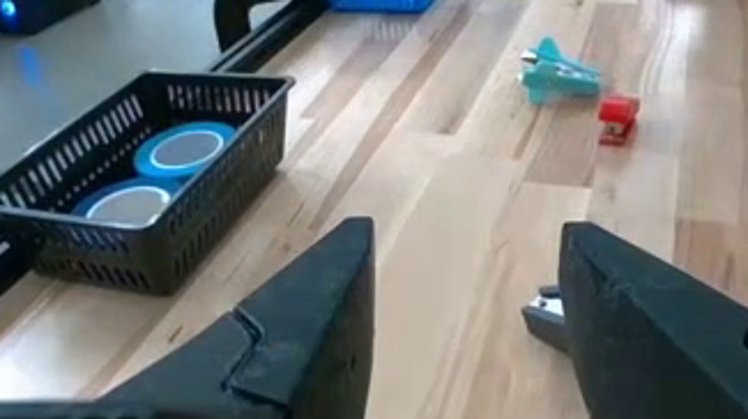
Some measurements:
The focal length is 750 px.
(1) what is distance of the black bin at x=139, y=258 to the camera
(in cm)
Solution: 35.0 centimeters.
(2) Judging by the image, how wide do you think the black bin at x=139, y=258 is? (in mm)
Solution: 171 millimeters, roughly.
